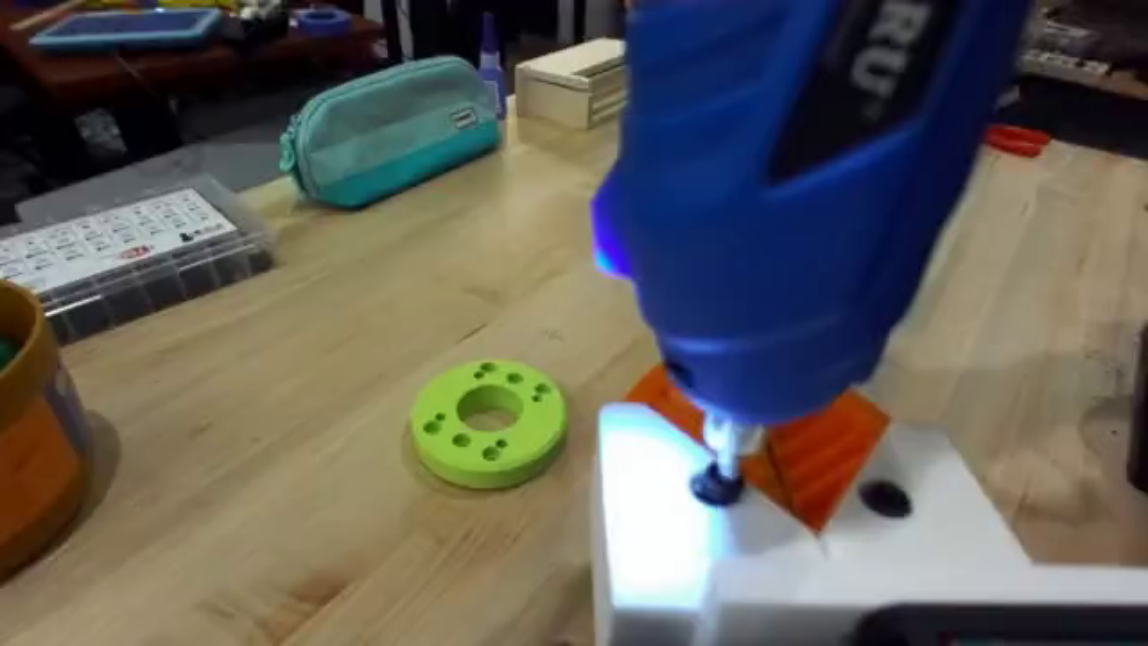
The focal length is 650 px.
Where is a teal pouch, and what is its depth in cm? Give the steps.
Position in the image: (388, 124)
Edges: (365, 76), (411, 184)
Size in the image = sqrt((411 - 365)^2 + (184 - 76)^2) = 117 px
Actual size: about 10.4 cm
Distance = focal length * actual size / size in the image = 650 * 10.4 / 117 = 57.8 cm
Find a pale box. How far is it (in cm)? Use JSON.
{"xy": [574, 81], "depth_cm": 75.7}
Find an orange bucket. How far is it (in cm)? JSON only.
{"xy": [27, 447], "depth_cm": 28.8}
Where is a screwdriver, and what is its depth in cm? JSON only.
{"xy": [809, 198], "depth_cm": 9.4}
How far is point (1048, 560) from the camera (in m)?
0.33
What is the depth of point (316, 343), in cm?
45.2
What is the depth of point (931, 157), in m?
0.09
